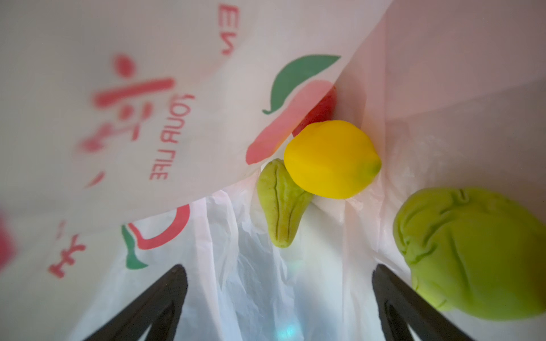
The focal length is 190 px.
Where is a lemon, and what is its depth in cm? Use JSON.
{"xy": [330, 159], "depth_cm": 14.4}
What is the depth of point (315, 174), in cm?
15.1
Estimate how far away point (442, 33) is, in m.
0.128
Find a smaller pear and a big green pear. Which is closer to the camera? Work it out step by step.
Smaller pear: pixel (281, 203), depth: about 20.3 cm
Big green pear: pixel (473, 253), depth: about 9.2 cm
Depths: 9.2 < 20.3
Closer: big green pear
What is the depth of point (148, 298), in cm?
7.1
